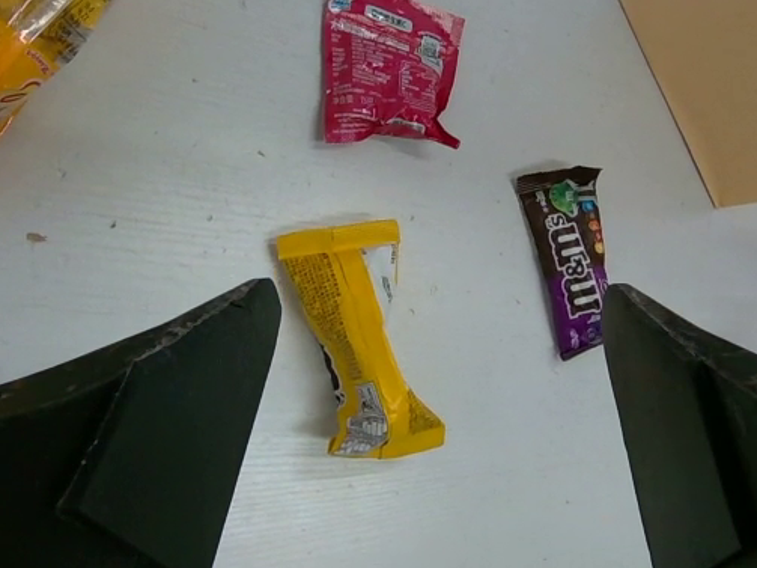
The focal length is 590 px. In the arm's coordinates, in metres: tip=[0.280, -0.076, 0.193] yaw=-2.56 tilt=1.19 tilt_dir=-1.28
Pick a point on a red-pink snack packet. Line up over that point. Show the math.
Red-pink snack packet: at (390, 45)
Going straight down, the gripper lands at: (236, 323)
Error right in the image ≈ 0.071 m
Error up in the image ≈ 0.166 m
Image right, in the arm's axes = (cos(yaw), sin(yaw)) = (cos(-2.56), sin(-2.56)) = (-0.836, -0.549)
Image up, in the arm's axes = (-sin(yaw), cos(yaw)) = (0.549, -0.836)
Move = error right * image right + error up * image up = 0.071 * (-0.836, -0.549) + 0.166 * (0.549, -0.836) = (0.032, -0.178) m
Target = tip + move = (0.280, -0.076) + (0.032, -0.178) = (0.312, -0.254) m
Length of the move = sqrt(0.032^2 + (-0.178)^2) = 0.181 m
Lined up to begin with (within 0.02 m)? 0.181 >= 0.02, so no
